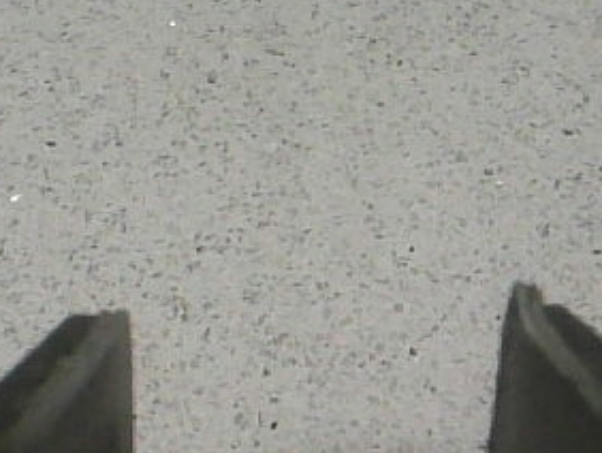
What's the distance to the spot at column 519, row 422 from the camera position, in cm?
11.1 cm.
Tell me the distance from the viewpoint to the spot at column 208, row 302. Answer in cm.
30.1 cm.
I need the actual distance from the spot at column 208, row 302 to the spot at column 553, row 99, not the on-screen one. Answer in cm.
13.3 cm.
Please report the distance between the lens and the spot at column 553, row 99. Answer in cm.
34.1 cm.
Depth of the spot at column 3, row 336 from the viewer, in cm?
29.4 cm.
Is the spot at column 52, row 298 more in the foreground than the spot at column 477, row 30? Reply YES or NO.
YES.
